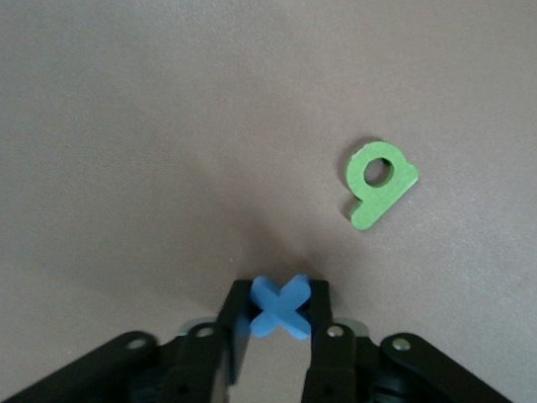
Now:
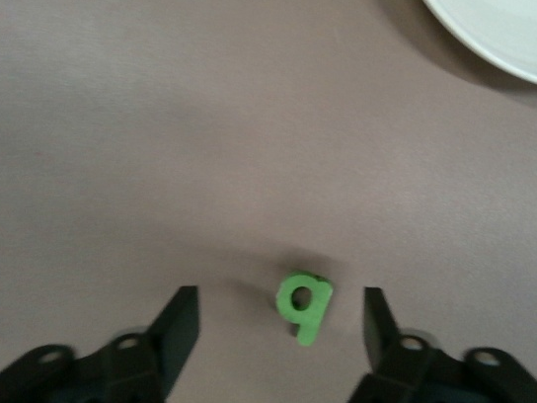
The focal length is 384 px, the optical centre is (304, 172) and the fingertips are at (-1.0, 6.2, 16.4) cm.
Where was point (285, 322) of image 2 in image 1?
[345, 193]
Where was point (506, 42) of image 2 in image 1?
out of view
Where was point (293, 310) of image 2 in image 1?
[362, 182]
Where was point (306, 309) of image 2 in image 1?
[377, 187]
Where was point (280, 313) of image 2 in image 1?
[346, 179]
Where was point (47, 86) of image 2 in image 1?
out of view
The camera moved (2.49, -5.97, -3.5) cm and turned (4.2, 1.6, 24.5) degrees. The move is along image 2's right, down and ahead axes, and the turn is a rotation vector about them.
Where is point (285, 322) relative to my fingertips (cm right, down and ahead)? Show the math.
Match in image 1: (345, 193)
Lens distortion: small
Without the rotation = (345, 193) rotated by (-4.2, -1.6, -24.5) degrees = (346, 204)
Disparity in y = 204 - 322 = -118 px
Pixels from centre = 204 - 172 = 32 px
Depth = (focal length * move down - pixels from centre * move ahead) / disparity = (384 * (-5.97) - 32 * (-3.5)) / (-118) = (-2292.48 - (-112)) / (-118) = -2180.48 / (-118) = 18.5 cm
Right of the camera = (x - centre x) * depth / focal length = (285 - 304) * 18.5 / 384 = -0.9 cm
Down from the camera = (y - centre y) * depth / focal length = (322 - 172) * 18.5 / 384 = 7.2 cm
Offset = (right, down, depth) - fingertips = (-0.9, 7.2, 18.5) - (-1.0, 6.2, 16.4) = (0.1, 1.0, 2.1) cm
Would the fingertips close on that exact spot? no
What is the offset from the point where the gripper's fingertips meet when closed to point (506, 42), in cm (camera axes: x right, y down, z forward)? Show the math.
Match in image 1: out of view, so can't triangulate
Estimated depth ≈ 17.4 cm
Right of the camera = (x - centre x) * depth / focal length = (506 - 304) * 17.4 / 384 = 9.2 cm
Down from the camera = (y - centre y) * depth / focal length = (42 - 172) * 17.4 / 384 = -5.9 cm
Offset = (right, down, depth) - fingertips = (9.2, -5.9, 17.4) - (-1.0, 6.2, 16.4) = (10.2, -12.1, 1.0) cm
Would the fingertips close on that exact spot? no
